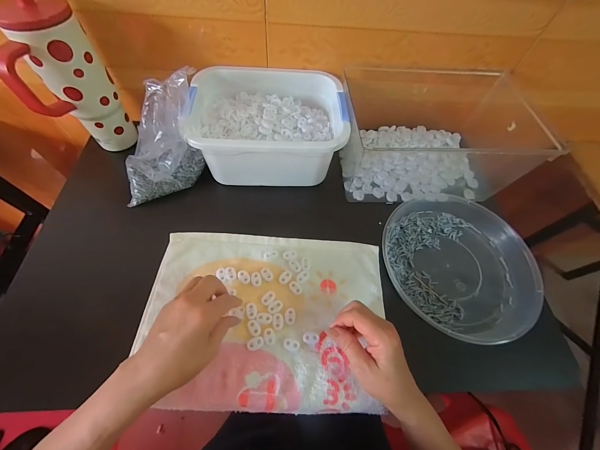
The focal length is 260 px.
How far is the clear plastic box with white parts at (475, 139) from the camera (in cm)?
47.3
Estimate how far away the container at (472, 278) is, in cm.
40.7
